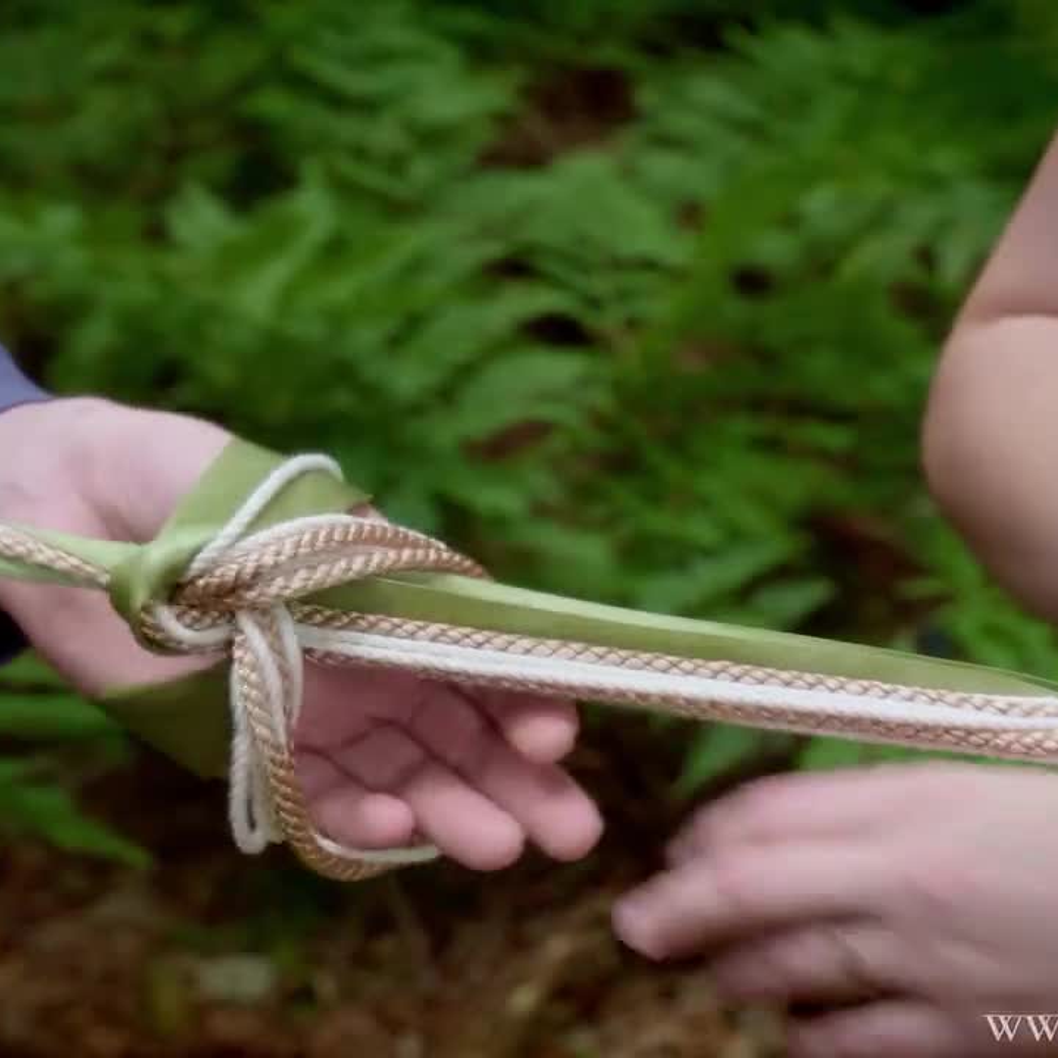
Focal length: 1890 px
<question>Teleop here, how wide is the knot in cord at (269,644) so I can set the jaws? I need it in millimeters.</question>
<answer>~85 millimeters.</answer>
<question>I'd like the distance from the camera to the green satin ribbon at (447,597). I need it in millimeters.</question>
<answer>~478 millimeters.</answer>
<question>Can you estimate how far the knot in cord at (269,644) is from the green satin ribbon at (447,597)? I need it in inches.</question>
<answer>~1.8 inches.</answer>
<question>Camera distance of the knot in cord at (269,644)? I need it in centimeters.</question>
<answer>~47.6 centimeters.</answer>
